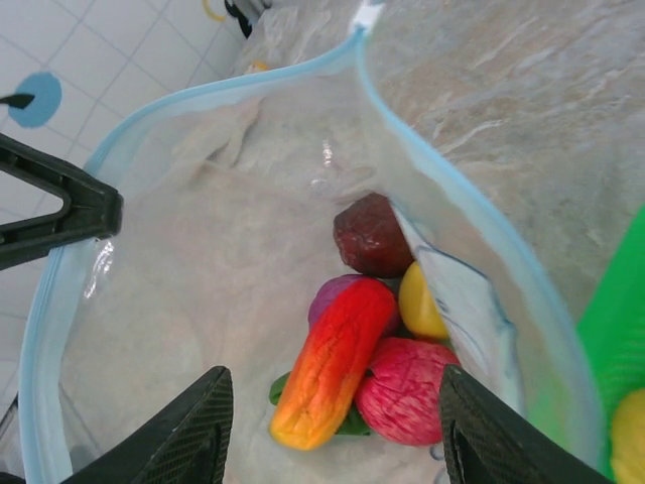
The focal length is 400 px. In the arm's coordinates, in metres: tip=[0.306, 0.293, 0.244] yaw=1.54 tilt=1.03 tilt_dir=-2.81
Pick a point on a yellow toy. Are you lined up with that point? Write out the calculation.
Yellow toy: pixel (419, 315)
Spot straight below the gripper: (507, 425)
Gap right in the image ≈ -0.036 m
Gap up in the image ≈ 0.071 m
Image right, in the arm's axes = (cos(yaw), sin(yaw)) = (cos(1.54), sin(1.54)) = (0.031, 1.000)
Image up, in the arm's axes = (-sin(yaw), cos(yaw)) = (-1.000, 0.031)
Move = gap right × image right + gap up × image up = -0.036 × (0.031, 1.000) + 0.071 × (-1.000, 0.031) = (-0.072, -0.034) m
Goal = tip + move = (0.306, 0.293) + (-0.072, -0.034) = (0.234, 0.259) m
Distance to move = √((-0.072)² + (-0.034)²) = 0.080 m
Lined up (within 0.02 m)? 0.080 ≥ 0.02, so no
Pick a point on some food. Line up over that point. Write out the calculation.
Food: pixel (368, 236)
Spot straight below the gripper: (507, 425)
Gap right in the image ≈ -0.065 m
Gap up in the image ≈ 0.134 m
Image right, in the arm's axes = (cos(yaw), sin(yaw)) = (cos(1.54), sin(1.54)) = (0.031, 1.000)
Image up, in the arm's axes = (-sin(yaw), cos(yaw)) = (-1.000, 0.031)
Move = gap right × image right + gap up × image up = -0.065 × (0.031, 1.000) + 0.134 × (-1.000, 0.031) = (-0.136, -0.061) m
Goal = tip + move = (0.306, 0.293) + (-0.136, -0.061) = (0.170, 0.232) m
Distance to move = √((-0.136)² + (-0.061)²) = 0.149 m
Lined up before the move (within 0.02 m)? 0.149 ≥ 0.02, so no
